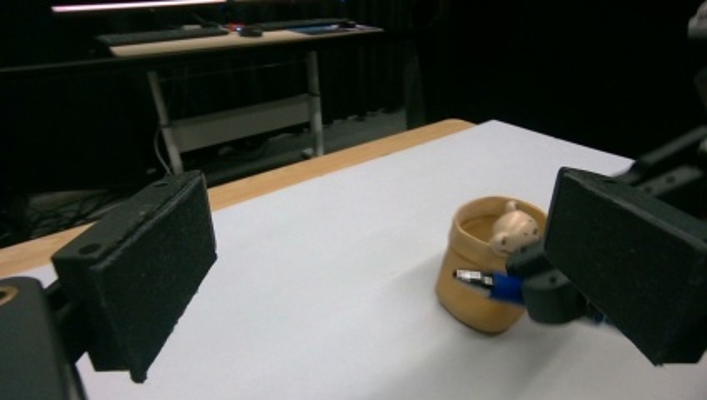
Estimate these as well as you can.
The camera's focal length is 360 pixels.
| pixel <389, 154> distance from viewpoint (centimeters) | 61.9 |
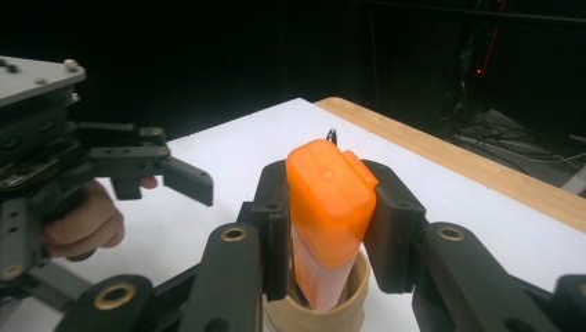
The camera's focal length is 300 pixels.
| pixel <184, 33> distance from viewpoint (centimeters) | 90.9 |
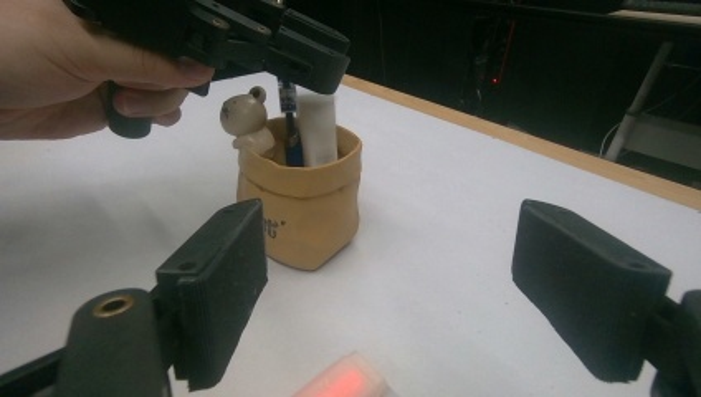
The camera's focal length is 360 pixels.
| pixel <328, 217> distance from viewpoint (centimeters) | 21.7 |
